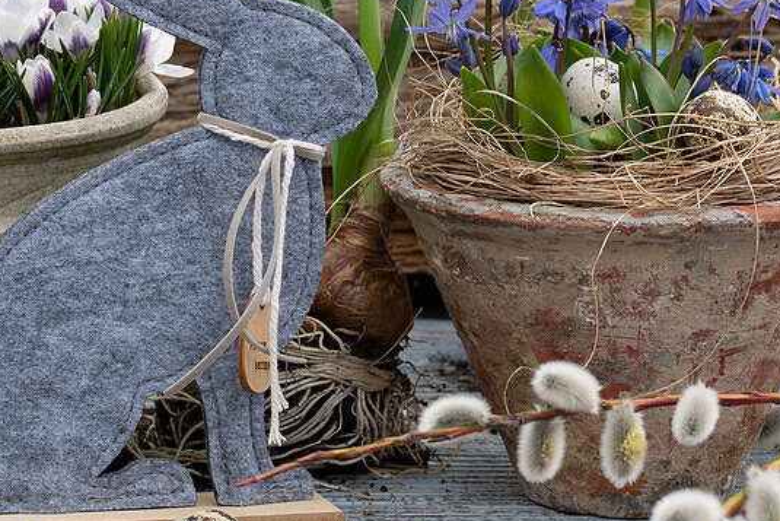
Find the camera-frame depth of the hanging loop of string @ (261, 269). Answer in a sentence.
In this image, the depth of the hanging loop of string @ (261, 269) is roughly 32.7 in.
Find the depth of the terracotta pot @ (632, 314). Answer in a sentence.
In this image, the depth of the terracotta pot @ (632, 314) is roughly 33.1 in.
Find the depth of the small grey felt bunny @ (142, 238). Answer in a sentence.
In this image, the depth of the small grey felt bunny @ (142, 238) is roughly 32.8 in.
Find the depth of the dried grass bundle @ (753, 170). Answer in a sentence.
In this image, the depth of the dried grass bundle @ (753, 170) is roughly 33.1 in.
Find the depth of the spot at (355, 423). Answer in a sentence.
In this image, the depth of the spot at (355, 423) is roughly 35.8 in.
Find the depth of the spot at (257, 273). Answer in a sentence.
In this image, the depth of the spot at (257, 273) is roughly 32.6 in.
